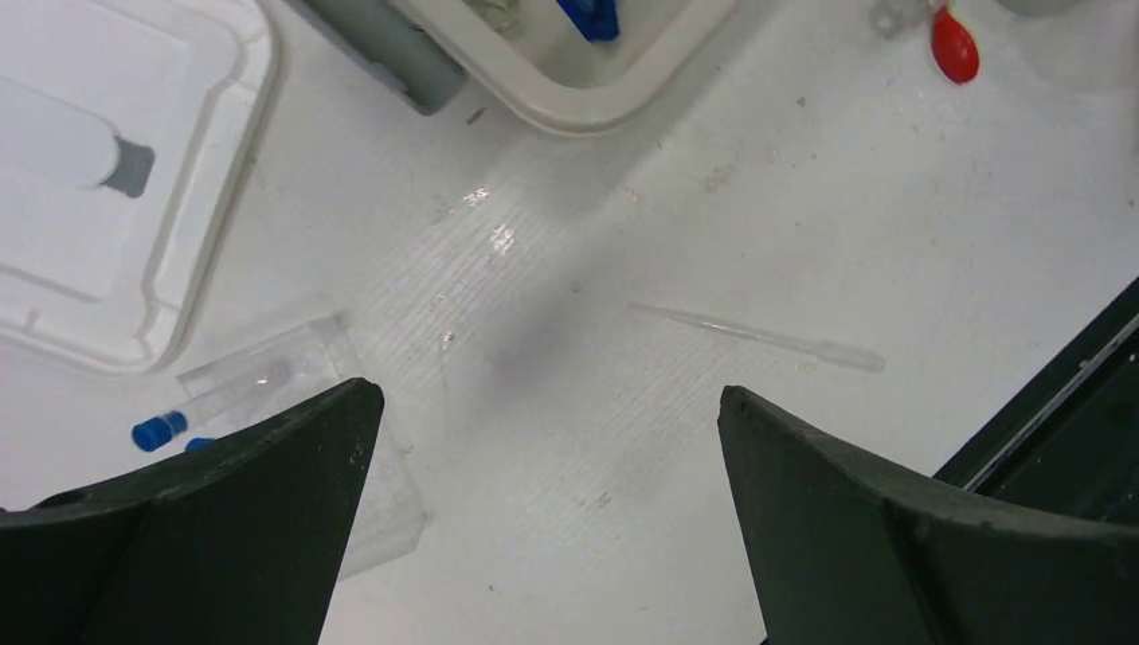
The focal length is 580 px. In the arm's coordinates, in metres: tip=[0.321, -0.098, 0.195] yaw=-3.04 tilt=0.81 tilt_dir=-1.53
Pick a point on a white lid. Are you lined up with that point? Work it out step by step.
White lid: at (136, 77)
Where the gripper would land, going straight down: (538, 334)
Error right in the image ≈ -0.215 m
Error up in the image ≈ 0.138 m
Image right, in the arm's axes = (cos(yaw), sin(yaw)) = (cos(-3.04), sin(-3.04)) = (-0.995, -0.101)
Image up, in the arm's axes = (-sin(yaw), cos(yaw)) = (0.101, -0.995)
Move = error right · image right + error up · image up = -0.215 · (-0.995, -0.101) + 0.138 · (0.101, -0.995) = (0.228, -0.116) m
Target = tip + move = (0.321, -0.098) + (0.228, -0.116) = (0.549, -0.214) m
Length of the move = √(0.228² + (-0.116)²) = 0.256 m
Lined up (within 0.02 m)? 0.256 ≥ 0.02, so no
